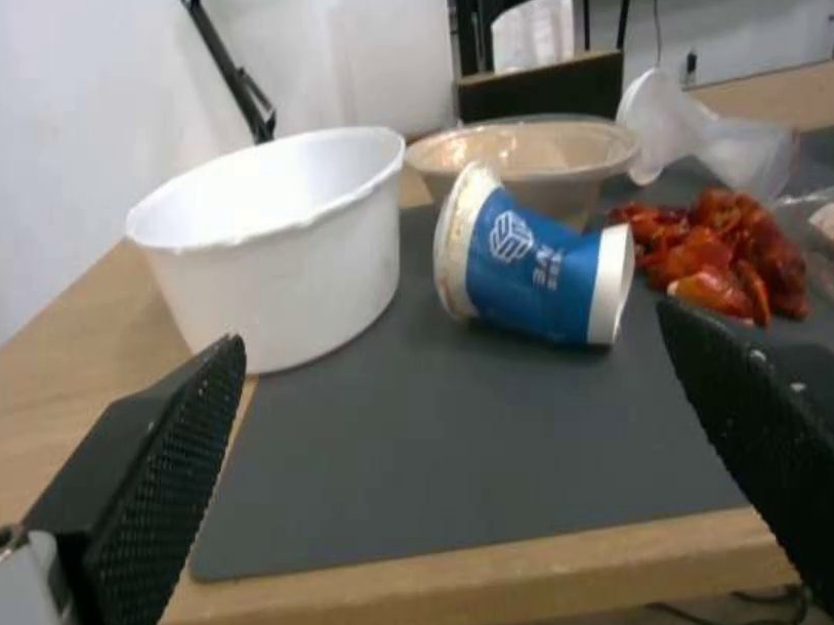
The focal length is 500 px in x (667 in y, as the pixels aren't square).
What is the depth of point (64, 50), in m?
0.796
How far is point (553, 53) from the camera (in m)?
0.710
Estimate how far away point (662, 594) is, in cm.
21.5
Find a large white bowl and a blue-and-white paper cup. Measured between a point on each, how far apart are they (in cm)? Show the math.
Large white bowl: at (272, 243), depth ≈ 32.1 cm
Blue-and-white paper cup: at (531, 276), depth ≈ 30.9 cm
Gap across the image ≈ 16.4 cm
Depth gap = 32.1 - 30.9 = 1.2 cm
Straight-line distance = √(gap across the image² + depth gap²) = √(16.4² + 1.2²) = 16.4 cm
